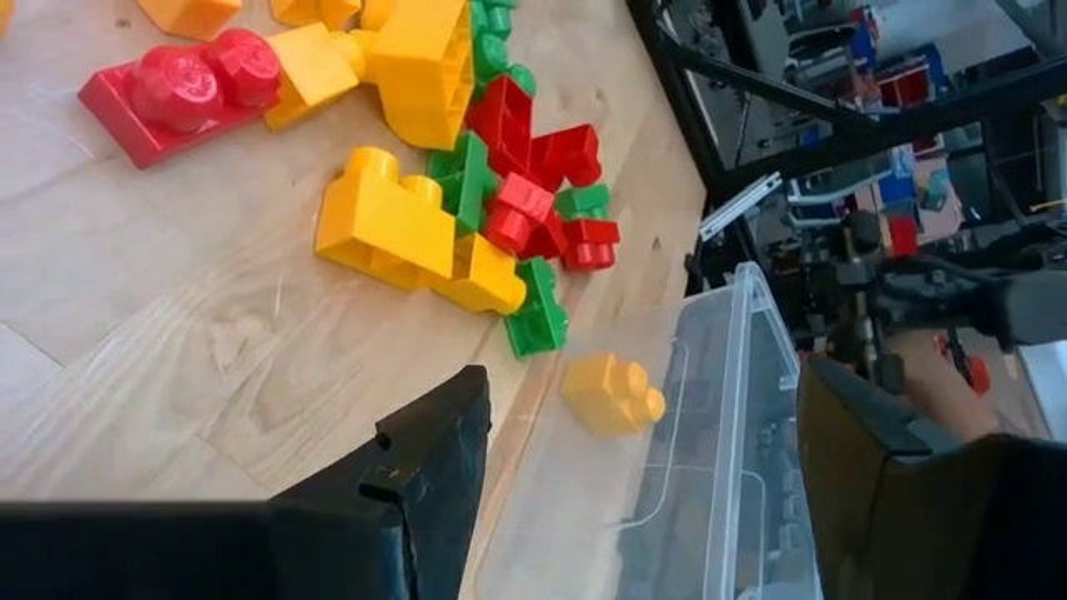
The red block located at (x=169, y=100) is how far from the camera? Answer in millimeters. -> 194 mm.
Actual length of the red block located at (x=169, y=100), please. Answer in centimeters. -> 7.0 cm.
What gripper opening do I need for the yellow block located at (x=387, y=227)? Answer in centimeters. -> 7.0 cm.
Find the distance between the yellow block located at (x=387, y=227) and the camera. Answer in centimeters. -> 26.7 cm.
